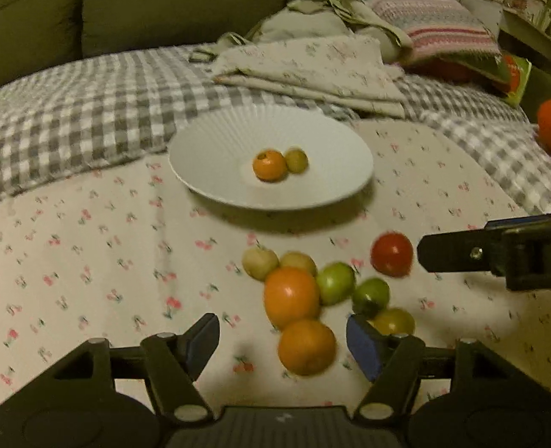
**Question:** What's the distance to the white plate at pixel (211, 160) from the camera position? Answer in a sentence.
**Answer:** The distance between the lens and the white plate at pixel (211, 160) is 32.9 cm.

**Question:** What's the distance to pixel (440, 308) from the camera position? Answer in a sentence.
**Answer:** The distance between the lens and pixel (440, 308) is 22.7 cm.

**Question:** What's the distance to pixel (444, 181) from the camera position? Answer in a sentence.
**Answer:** The distance between the lens and pixel (444, 181) is 34.6 cm.

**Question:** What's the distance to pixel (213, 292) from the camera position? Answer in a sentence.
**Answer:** The distance between the lens and pixel (213, 292) is 23.1 cm.

